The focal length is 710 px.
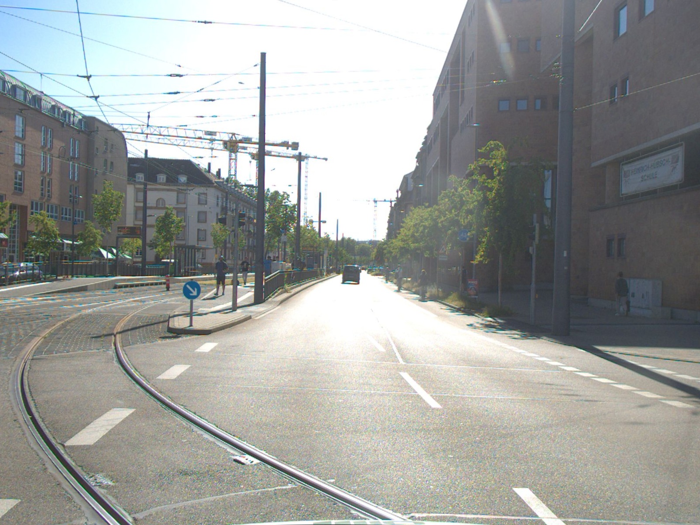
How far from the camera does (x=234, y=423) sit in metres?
7.23

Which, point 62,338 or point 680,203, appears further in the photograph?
point 680,203

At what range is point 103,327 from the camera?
18338 millimetres

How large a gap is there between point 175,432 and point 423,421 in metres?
2.56

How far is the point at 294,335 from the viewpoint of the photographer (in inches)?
684

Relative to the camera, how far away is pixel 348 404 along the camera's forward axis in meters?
8.33

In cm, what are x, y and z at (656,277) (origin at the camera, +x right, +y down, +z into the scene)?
(1194, 54, 2784)

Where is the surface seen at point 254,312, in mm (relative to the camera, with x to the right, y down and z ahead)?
(-3485, 1736, 25707)

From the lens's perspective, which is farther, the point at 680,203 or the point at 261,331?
the point at 680,203

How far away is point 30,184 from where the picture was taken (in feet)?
251

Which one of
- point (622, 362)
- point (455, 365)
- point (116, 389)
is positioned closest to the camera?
point (116, 389)

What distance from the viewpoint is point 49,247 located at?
220 feet

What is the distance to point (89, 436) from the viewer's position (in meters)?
6.55

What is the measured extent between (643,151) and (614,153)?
2.67m

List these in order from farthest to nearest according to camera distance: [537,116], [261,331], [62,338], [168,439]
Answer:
[537,116]
[261,331]
[62,338]
[168,439]

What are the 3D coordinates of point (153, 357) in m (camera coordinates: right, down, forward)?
(-3.48, 1.60, 12.43)

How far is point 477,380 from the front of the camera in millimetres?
11101

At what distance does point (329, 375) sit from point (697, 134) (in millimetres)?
20174

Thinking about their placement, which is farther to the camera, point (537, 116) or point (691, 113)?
point (537, 116)

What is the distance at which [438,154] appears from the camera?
7519cm

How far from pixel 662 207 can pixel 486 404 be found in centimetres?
2166

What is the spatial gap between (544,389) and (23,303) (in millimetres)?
24047

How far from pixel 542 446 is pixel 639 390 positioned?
456cm
